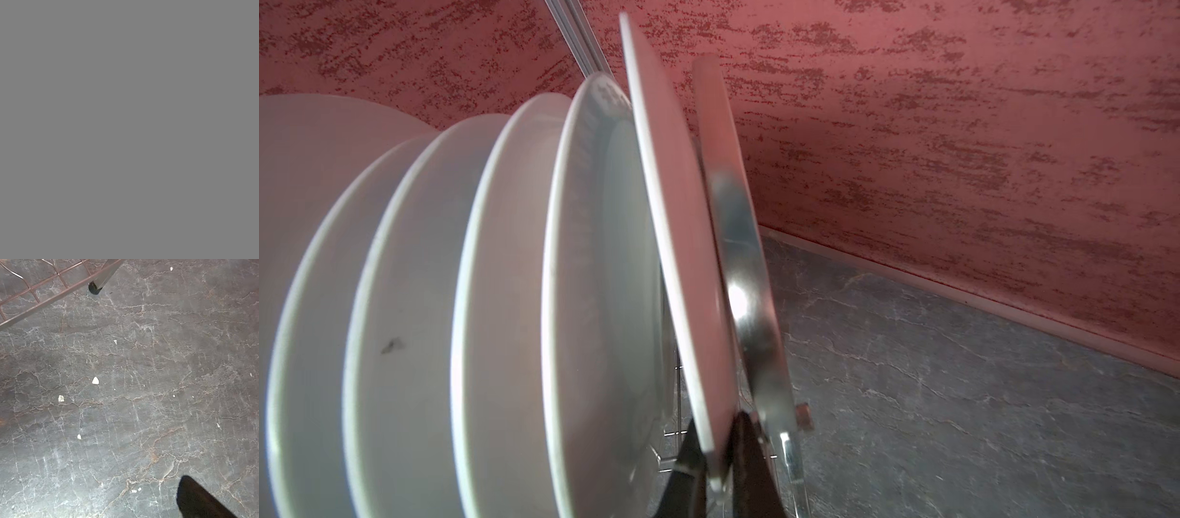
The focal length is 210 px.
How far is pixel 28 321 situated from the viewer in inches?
7.99

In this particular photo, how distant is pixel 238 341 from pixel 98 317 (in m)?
0.30

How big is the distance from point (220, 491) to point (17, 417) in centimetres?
29.8

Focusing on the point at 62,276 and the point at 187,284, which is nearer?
the point at 62,276

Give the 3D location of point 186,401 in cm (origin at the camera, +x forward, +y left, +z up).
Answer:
(33.4, -7.6, -1.6)

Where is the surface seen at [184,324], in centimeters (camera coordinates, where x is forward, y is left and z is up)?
(36.1, -8.3, 9.7)

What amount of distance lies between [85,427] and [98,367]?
6.8 centimetres

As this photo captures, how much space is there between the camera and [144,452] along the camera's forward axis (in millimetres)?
275

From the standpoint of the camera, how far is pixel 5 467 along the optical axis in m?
0.17

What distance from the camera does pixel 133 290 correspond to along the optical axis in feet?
1.00

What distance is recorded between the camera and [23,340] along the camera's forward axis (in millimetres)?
198

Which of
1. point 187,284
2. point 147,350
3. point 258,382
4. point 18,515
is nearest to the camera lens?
point 18,515

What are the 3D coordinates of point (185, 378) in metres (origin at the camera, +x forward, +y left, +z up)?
(0.341, -0.077, 0.016)

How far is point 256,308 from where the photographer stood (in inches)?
19.99

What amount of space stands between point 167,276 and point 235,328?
175 millimetres

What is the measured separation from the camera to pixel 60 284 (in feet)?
0.77

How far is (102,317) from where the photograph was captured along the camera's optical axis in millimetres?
265

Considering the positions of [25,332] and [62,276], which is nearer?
[25,332]

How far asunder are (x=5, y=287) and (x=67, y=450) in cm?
17.7

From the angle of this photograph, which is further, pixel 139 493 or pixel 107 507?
pixel 139 493

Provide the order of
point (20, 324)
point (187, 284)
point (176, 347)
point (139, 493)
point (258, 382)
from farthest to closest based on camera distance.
1. point (258, 382)
2. point (187, 284)
3. point (176, 347)
4. point (139, 493)
5. point (20, 324)

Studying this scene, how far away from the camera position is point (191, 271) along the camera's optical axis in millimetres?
398

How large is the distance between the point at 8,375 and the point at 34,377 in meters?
0.03
